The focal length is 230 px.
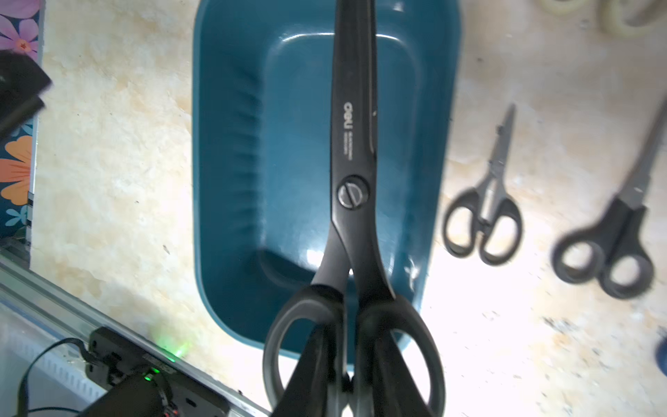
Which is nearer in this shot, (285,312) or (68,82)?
(285,312)

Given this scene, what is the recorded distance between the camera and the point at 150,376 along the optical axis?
0.911 feet

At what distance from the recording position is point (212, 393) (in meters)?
0.275

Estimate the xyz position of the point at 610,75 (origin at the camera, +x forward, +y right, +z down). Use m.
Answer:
(0.159, 0.186, -0.083)

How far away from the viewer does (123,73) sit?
239 mm

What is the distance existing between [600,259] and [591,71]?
0.126 metres

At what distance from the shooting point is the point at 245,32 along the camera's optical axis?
0.578ft

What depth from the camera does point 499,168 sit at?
7.09 inches

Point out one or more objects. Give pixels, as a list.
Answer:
- black scissors (352, 162)

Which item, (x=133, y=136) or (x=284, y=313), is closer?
(x=284, y=313)

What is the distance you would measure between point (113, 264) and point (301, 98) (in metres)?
0.293

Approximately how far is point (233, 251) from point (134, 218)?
0.502 feet

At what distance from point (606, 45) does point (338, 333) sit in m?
0.242

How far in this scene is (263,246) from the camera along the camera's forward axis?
0.753 ft

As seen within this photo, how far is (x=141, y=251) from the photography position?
0.268 meters

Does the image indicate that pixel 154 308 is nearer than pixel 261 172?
No

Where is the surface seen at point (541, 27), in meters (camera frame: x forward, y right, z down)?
(0.162, 0.142, -0.115)

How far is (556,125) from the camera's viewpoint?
0.554 feet
